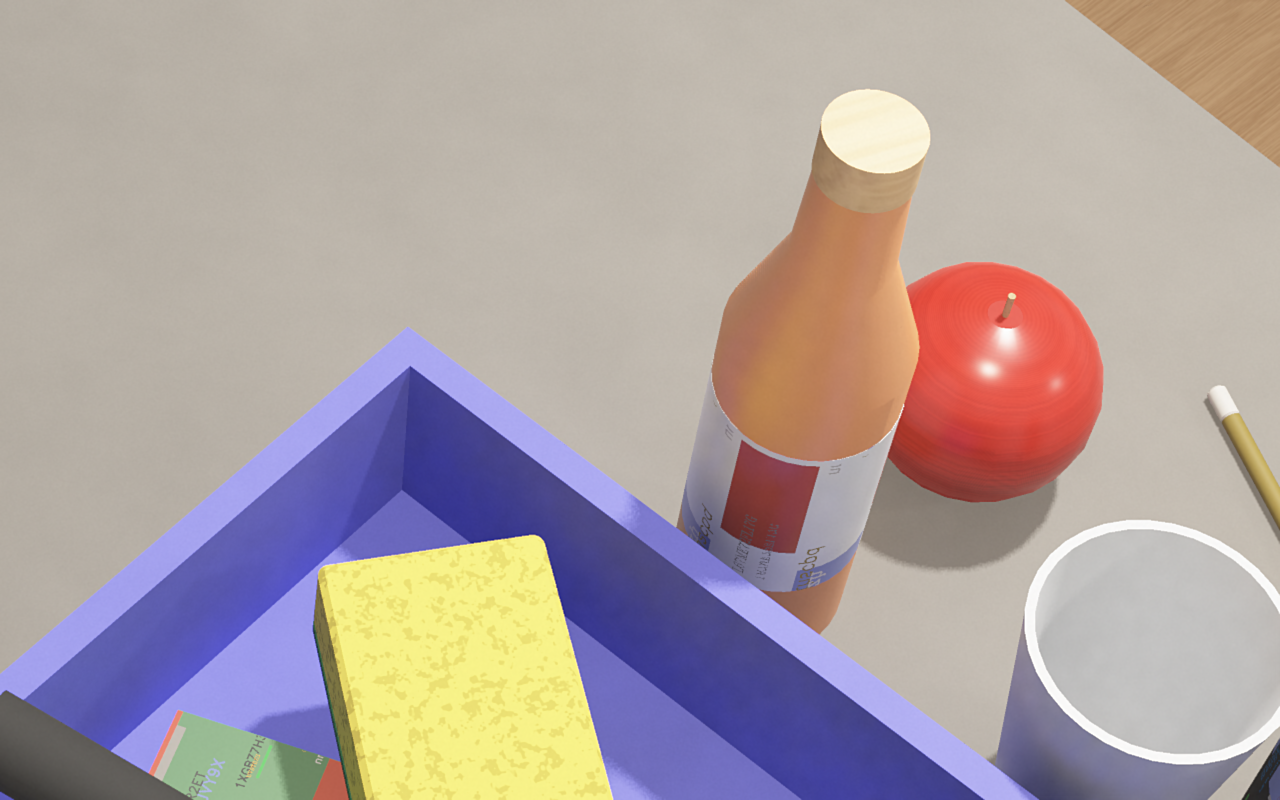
Distance of the spot at pixel (888, 465) relative to the bottle near (813, 369) in cm?
About 17.8cm.
Guess how far the spot at pixel (560, 550) is from the lens. Answer in cm.
About 88.2cm.
Compare the bottle near (813, 369) with the spot at pixel (712, 231): which one is closer to the camera?
The bottle near (813, 369).
Tell me the distance from the viewpoint to the spot at pixel (888, 465). Answer in cm.
About 96.2cm.
In this picture, how far from the camera is the spot at pixel (1050, 559) in cm?
About 81.9cm.
Who is nearer to the camera, the spot at pixel (789, 288) or the spot at pixel (553, 111)?
The spot at pixel (789, 288).
How far is the spot at pixel (712, 231) to the spot at pixel (553, 111) in cm?
About 8.1cm.
